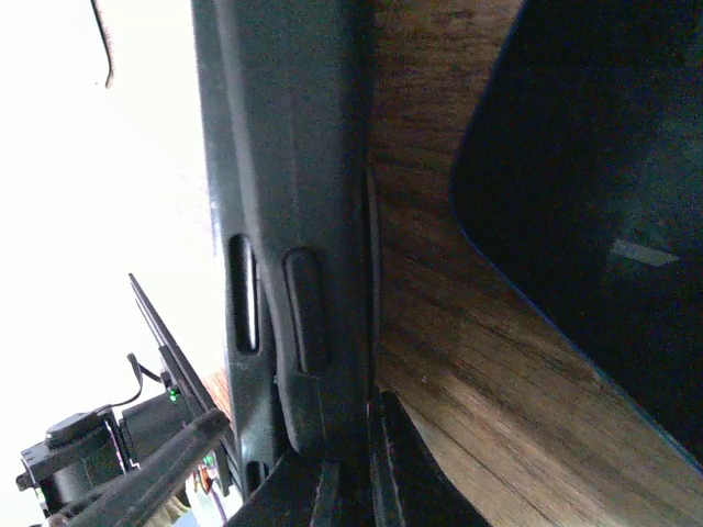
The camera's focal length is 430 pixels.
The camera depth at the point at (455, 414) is 10.6 cm.
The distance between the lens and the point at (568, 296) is 6.4 cm.
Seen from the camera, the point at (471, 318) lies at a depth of 9.2 cm.
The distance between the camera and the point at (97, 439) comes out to 40.1 cm.
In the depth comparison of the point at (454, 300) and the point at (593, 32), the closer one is the point at (593, 32).
